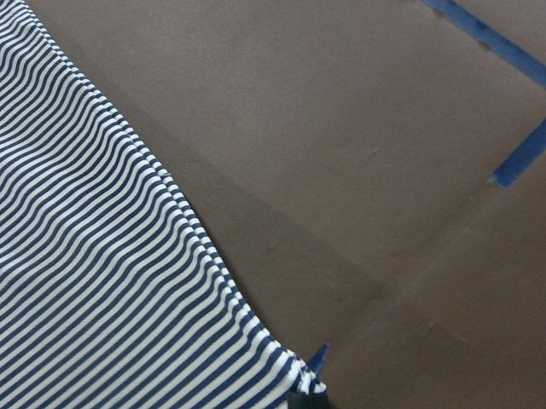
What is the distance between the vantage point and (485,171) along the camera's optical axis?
0.660 ft

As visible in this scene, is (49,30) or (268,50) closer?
(268,50)

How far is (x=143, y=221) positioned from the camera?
22.1 centimetres

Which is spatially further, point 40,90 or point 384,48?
point 40,90

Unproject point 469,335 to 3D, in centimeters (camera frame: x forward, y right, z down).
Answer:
(18.7, 9.3, 6.3)

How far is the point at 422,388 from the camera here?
18.6cm

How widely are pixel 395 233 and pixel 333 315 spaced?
53 millimetres

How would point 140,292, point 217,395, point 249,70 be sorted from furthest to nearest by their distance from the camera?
point 249,70 > point 140,292 > point 217,395

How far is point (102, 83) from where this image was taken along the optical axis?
25.3 centimetres

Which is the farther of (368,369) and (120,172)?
(120,172)

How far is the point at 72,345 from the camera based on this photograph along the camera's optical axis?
21.4 centimetres

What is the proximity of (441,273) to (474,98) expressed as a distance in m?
0.10

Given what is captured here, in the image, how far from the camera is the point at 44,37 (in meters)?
0.26

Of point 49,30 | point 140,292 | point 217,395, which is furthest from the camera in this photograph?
point 49,30

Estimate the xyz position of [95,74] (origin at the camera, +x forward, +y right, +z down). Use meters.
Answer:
(0.256, -0.115, -0.084)

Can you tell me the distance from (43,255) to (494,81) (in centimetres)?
27.1

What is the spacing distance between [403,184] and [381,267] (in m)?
0.04

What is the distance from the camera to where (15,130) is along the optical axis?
0.26 m

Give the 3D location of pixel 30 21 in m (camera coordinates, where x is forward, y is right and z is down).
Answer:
(0.269, -0.167, -0.125)

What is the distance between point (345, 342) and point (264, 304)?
4.5cm

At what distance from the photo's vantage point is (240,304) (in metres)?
0.19

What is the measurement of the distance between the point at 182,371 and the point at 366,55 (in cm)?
19.7

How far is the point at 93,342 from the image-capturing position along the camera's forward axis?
8.32 inches
